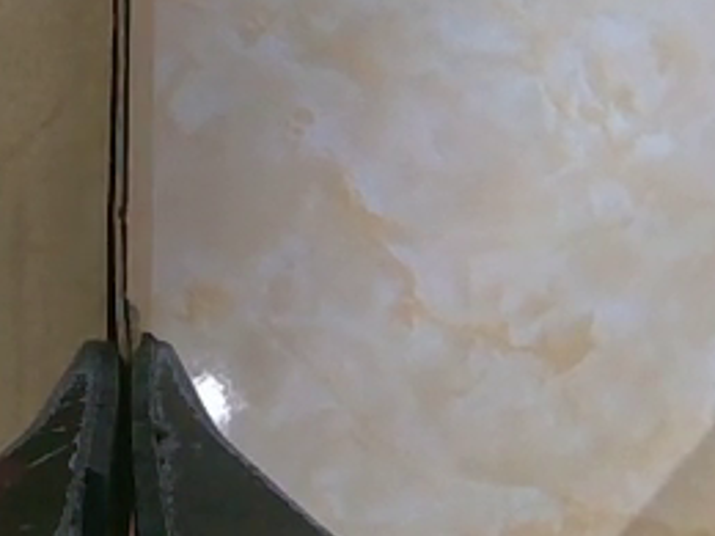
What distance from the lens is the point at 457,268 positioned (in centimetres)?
32.6

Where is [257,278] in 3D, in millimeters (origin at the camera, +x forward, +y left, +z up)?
(305, 29, -3)

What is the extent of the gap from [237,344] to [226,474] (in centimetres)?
20.8

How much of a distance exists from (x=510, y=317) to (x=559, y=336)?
1.8 cm

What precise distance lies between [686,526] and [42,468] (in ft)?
0.99

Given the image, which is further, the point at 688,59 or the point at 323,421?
the point at 688,59

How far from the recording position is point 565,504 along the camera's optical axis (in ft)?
1.14

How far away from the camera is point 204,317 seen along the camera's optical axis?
0.986 feet

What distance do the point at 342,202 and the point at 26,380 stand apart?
0.551ft

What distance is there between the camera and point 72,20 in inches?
5.80

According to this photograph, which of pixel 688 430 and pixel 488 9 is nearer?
pixel 488 9

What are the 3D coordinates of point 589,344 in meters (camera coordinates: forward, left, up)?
(0.344, -0.068, -0.023)

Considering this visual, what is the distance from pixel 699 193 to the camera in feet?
1.16

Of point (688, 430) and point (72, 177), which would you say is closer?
point (72, 177)

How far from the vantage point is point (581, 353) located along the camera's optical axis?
1.127 feet

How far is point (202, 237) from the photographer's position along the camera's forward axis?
298 mm

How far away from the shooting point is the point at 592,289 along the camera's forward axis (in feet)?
1.12

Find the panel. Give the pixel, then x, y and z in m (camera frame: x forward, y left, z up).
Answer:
(6, 48), at (0.145, 0.049, 0.031)
